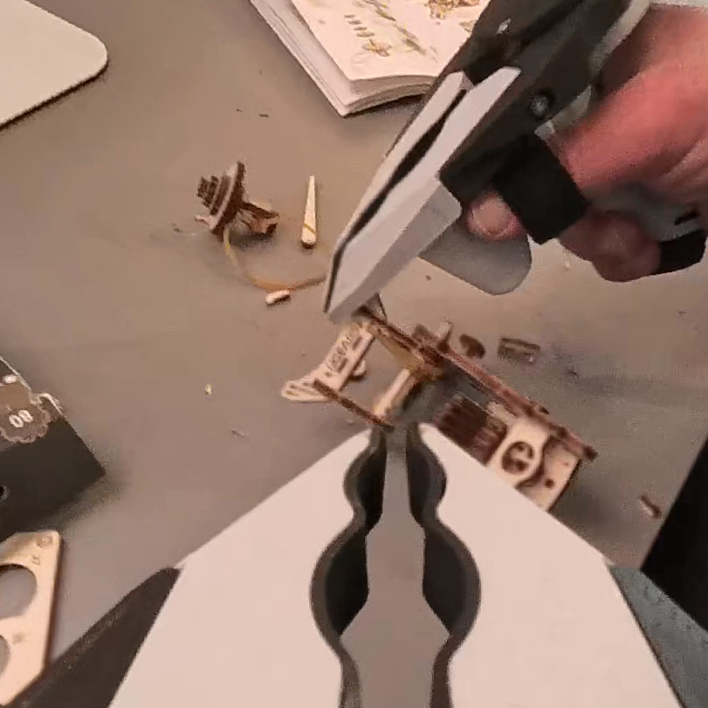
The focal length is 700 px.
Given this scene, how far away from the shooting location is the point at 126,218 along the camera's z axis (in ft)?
1.242

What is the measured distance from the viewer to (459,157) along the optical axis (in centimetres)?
24.1

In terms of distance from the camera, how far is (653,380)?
1.065 feet

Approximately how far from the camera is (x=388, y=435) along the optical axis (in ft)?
0.938

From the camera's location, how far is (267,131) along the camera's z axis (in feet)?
1.432
